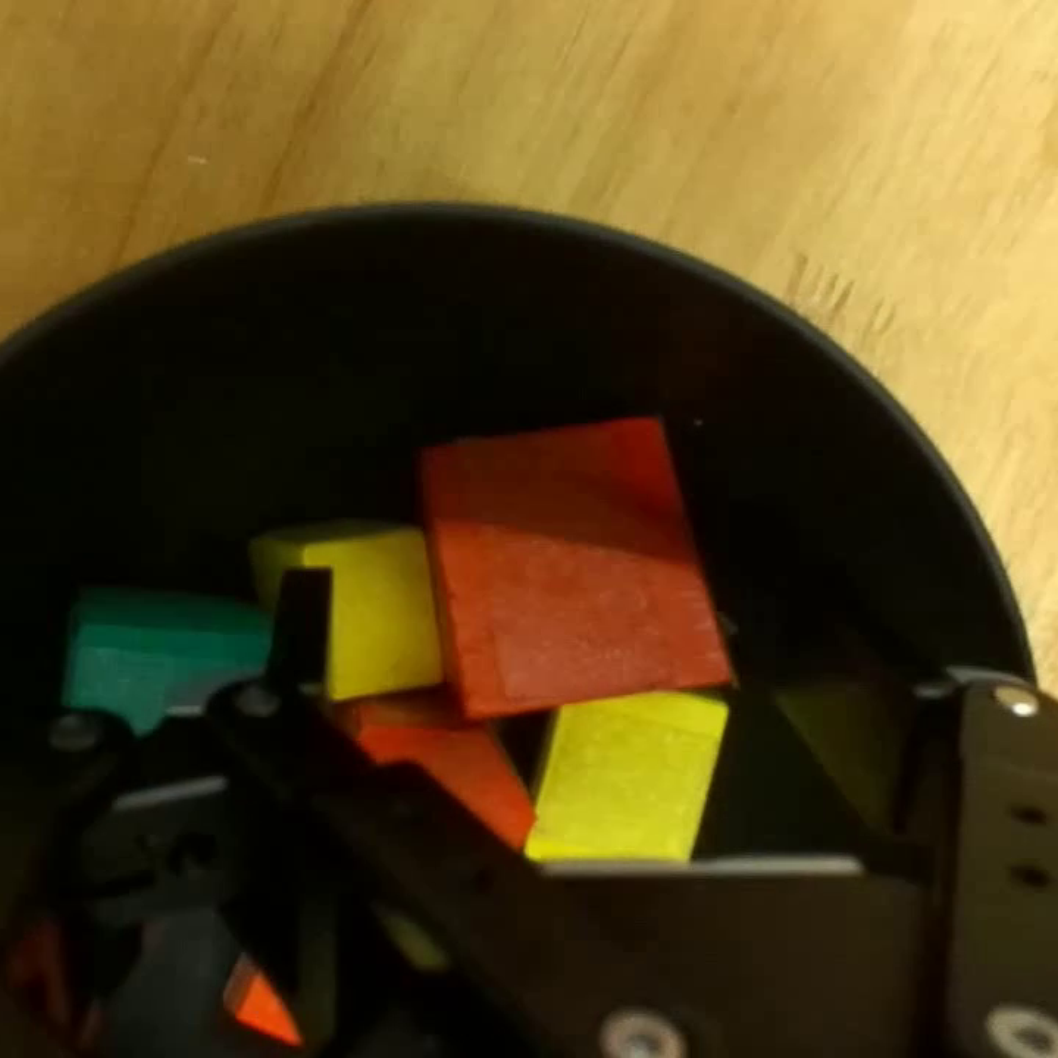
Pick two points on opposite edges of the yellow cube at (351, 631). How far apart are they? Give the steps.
True size ~ 2.9 cm
Edges: (333, 522), (362, 695)
Size in the image = sqrt((362 - 333)**2 + (695 - 522)**2) = 175 px
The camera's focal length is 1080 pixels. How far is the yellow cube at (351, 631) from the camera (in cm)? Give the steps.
Depth = focal length * true size / size in the image = 1080 * 2.9 / 175 = 17.9 cm
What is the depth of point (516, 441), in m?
0.175
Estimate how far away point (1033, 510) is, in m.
0.207
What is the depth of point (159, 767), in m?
0.116
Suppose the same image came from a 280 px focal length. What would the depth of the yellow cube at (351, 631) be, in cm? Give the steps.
Depth = focal length * true size / size in the image = 280 * 2.9 / 175 = 4.6 cm
